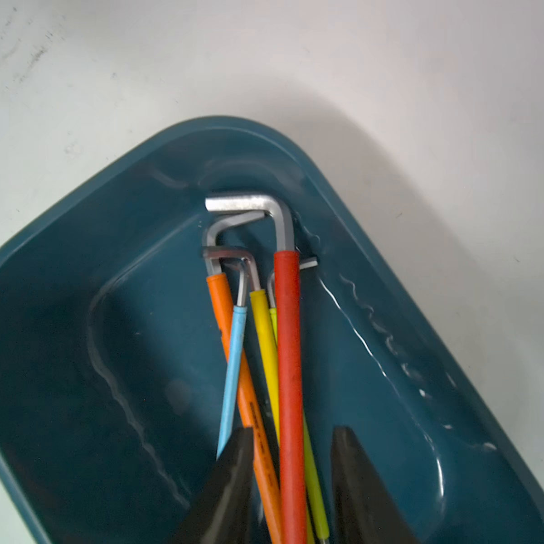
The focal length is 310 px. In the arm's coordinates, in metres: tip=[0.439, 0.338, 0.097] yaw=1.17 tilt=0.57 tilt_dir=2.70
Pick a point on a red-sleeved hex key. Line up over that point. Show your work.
Red-sleeved hex key: at (289, 353)
Where the gripper would land: (284, 392)
Gap right in the image ≈ 0.002 m
Gap up in the image ≈ 0.017 m
Image right, in the arm's axes = (cos(yaw), sin(yaw)) = (cos(1.17), sin(1.17)) = (0.390, 0.921)
Image up, in the arm's axes = (-sin(yaw), cos(yaw)) = (-0.921, 0.390)
Move = gap right * image right + gap up * image up = 0.002 * (0.390, 0.921) + 0.017 * (-0.921, 0.390) = (-0.015, 0.008) m
Target = tip + move = (0.439, 0.338) + (-0.015, 0.008) = (0.424, 0.346) m
Length of the move = sqrt((-0.015)^2 + 0.008^2) = 0.017 m
Lined up before moving (within 0.02 m)? 0.017 < 0.02, so yes
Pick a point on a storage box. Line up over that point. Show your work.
Storage box: at (37, 330)
Where the gripper would land: (284, 392)
Gap right in the image ≈ -0.117 m
Gap up in the image ≈ 0.028 m
Image right, in the arm's axes = (cos(yaw), sin(yaw)) = (cos(1.17), sin(1.17)) = (0.390, 0.921)
Image up, in the arm's axes = (-sin(yaw), cos(yaw)) = (-0.921, 0.390)
Move = gap right * image right + gap up * image up = -0.117 * (0.390, 0.921) + 0.028 * (-0.921, 0.390) = (-0.071, -0.097) m
Target = tip + move = (0.439, 0.338) + (-0.071, -0.097) = (0.368, 0.241) m
Length of the move = sqrt((-0.071)^2 + (-0.097)^2) = 0.120 m
Lined up before moving (within 0.02 m)? 0.120 >= 0.02, so no
